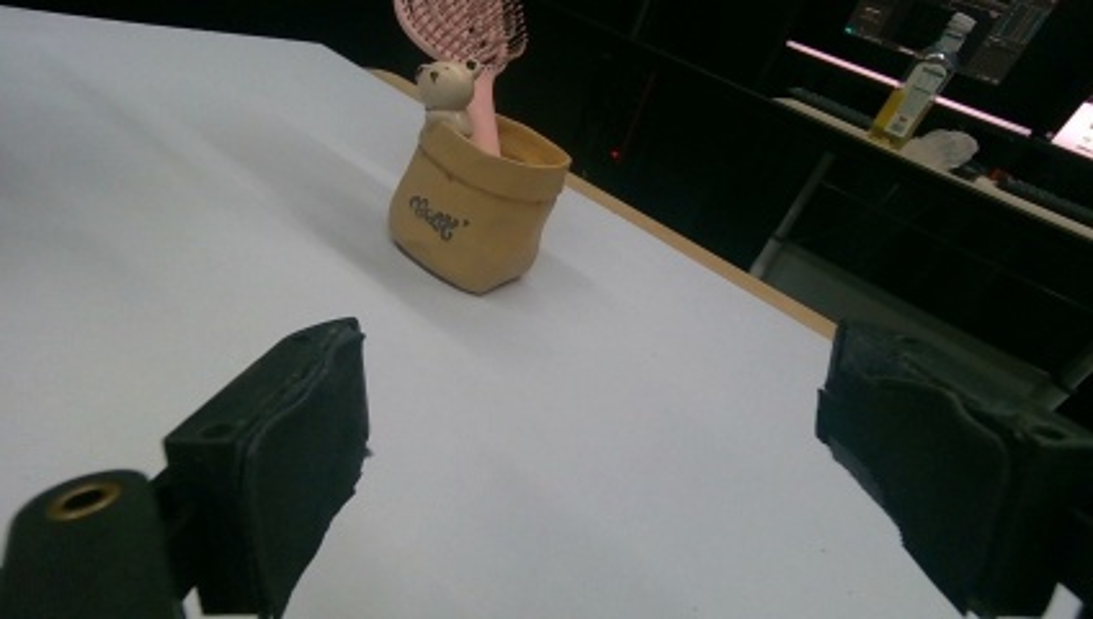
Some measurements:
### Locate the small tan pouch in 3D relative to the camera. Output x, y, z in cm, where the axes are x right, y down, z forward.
(-3.5, -5.2, 27.4)

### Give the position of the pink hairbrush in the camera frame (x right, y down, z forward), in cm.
(-4.6, -15.0, 30.0)

